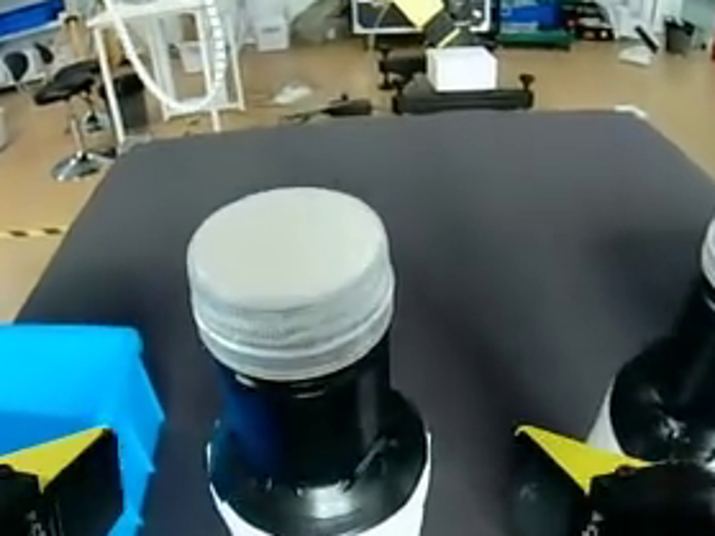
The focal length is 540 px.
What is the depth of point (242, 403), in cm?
10.5
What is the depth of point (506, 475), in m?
0.26
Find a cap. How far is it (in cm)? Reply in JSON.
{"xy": [293, 262], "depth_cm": 9.7}
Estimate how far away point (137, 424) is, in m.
0.26
